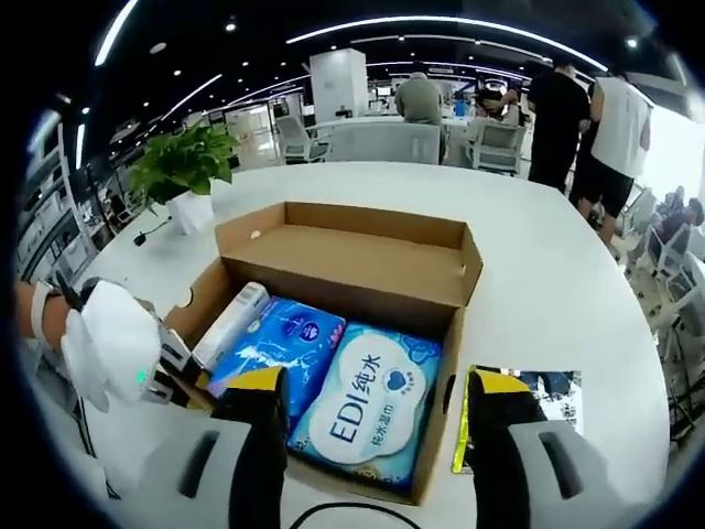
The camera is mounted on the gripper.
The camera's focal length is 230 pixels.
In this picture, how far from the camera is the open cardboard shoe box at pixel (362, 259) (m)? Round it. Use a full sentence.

Looking through the camera, the open cardboard shoe box at pixel (362, 259) is about 0.26 meters away.

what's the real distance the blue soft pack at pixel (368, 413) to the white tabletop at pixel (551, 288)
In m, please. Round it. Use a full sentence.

The distance from the blue soft pack at pixel (368, 413) to the white tabletop at pixel (551, 288) is 0.34 meters.

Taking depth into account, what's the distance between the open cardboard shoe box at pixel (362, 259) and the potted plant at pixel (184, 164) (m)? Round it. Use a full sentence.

The real-world distance between the open cardboard shoe box at pixel (362, 259) and the potted plant at pixel (184, 164) is approximately 0.55 meters.

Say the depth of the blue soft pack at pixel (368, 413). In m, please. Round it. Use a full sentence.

Measured from the camera, the blue soft pack at pixel (368, 413) is 0.14 meters away.

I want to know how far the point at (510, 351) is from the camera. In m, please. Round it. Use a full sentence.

The distance between the lens and the point at (510, 351) is 0.23 meters.

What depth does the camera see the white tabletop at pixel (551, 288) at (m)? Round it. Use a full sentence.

The white tabletop at pixel (551, 288) is at a depth of 0.29 meters.

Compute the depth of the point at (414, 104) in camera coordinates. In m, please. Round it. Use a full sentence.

Seen from the camera, the point at (414, 104) lies at a depth of 1.92 meters.

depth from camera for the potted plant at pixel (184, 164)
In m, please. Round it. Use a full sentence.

The distance from the camera to the potted plant at pixel (184, 164) comes out to 0.41 meters.

